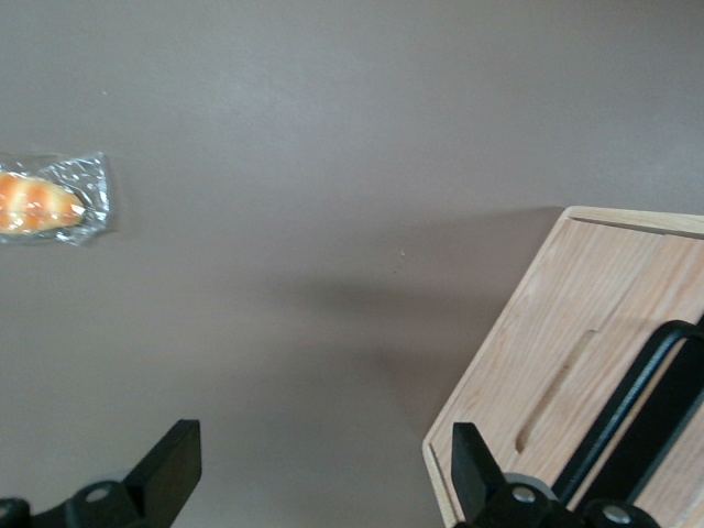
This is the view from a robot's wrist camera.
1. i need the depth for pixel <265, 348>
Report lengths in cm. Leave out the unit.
49.4
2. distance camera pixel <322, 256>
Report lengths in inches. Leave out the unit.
18.8
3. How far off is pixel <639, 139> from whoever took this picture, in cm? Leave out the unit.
47.2
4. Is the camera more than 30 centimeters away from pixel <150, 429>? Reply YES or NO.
YES.
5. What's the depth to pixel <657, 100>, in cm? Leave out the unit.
46.5
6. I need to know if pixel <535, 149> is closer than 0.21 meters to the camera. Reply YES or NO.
NO.
